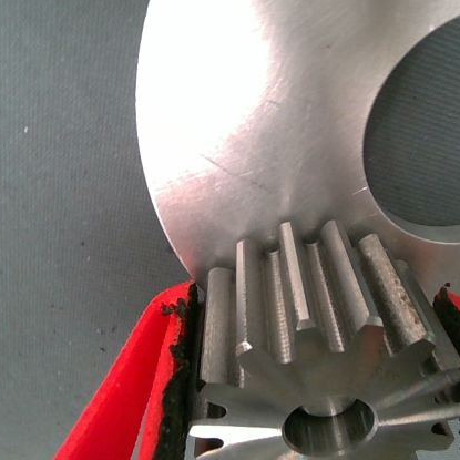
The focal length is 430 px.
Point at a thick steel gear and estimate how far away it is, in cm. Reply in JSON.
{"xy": [329, 360], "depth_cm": 7.0}
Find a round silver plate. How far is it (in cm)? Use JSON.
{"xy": [273, 41], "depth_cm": 7.6}
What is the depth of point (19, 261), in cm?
10.0
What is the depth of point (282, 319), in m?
0.074
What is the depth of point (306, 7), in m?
0.074
